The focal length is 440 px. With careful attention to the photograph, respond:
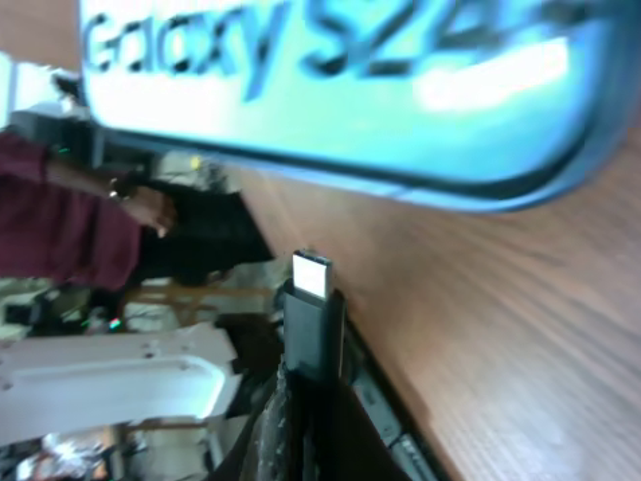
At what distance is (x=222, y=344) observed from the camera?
0.36 m

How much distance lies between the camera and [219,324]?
373mm

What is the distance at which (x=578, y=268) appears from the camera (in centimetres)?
31.1

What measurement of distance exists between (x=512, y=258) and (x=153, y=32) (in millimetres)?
345

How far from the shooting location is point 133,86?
6.2cm

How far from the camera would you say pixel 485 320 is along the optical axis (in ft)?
1.20

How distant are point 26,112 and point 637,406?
130.71 inches

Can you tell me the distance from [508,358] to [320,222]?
11.19 inches

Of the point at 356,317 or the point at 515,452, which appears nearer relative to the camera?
the point at 515,452

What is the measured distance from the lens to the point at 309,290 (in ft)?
0.28

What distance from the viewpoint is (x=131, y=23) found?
0.06m

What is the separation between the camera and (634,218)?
0.28 m

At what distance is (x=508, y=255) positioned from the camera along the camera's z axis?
35.3 centimetres

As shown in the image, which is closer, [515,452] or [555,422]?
[555,422]

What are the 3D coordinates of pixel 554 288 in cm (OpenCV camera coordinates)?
(17.4, 3.5, 32.2)

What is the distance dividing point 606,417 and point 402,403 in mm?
185

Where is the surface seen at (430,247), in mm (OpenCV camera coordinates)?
(105, 7, 416)

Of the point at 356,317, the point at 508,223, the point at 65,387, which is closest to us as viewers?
the point at 65,387

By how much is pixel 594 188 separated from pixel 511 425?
0.627 feet

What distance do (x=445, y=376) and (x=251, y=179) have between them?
1.479ft

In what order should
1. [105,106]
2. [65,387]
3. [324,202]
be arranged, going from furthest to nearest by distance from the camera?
[324,202]
[65,387]
[105,106]

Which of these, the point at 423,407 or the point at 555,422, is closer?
the point at 555,422

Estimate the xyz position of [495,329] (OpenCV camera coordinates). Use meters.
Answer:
(0.144, 0.074, 0.359)
